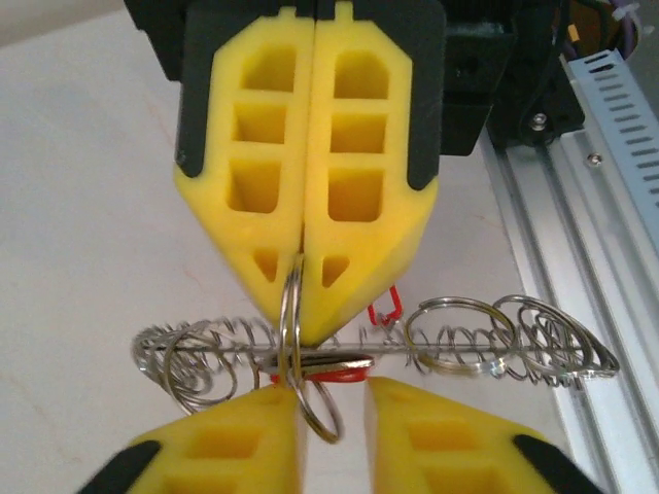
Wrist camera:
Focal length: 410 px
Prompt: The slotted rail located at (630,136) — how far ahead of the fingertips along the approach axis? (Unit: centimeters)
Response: 24.4cm or so.

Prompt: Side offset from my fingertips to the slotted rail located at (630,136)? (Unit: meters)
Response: From here, 0.226m right.

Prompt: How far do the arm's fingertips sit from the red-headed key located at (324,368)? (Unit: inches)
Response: 0.4in from the fingertips.

